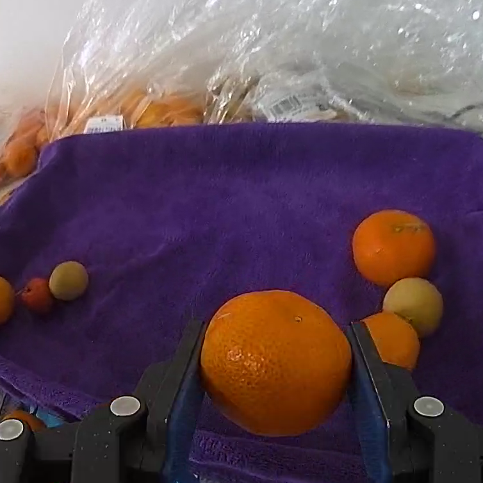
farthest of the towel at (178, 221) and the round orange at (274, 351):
The towel
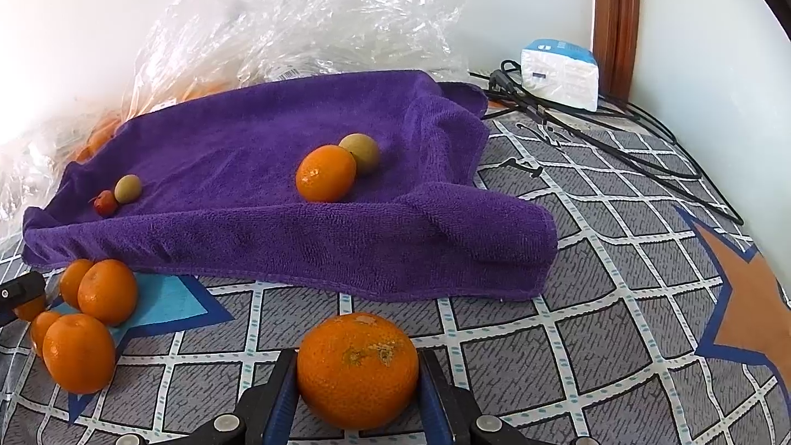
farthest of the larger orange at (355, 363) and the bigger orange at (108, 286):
The bigger orange
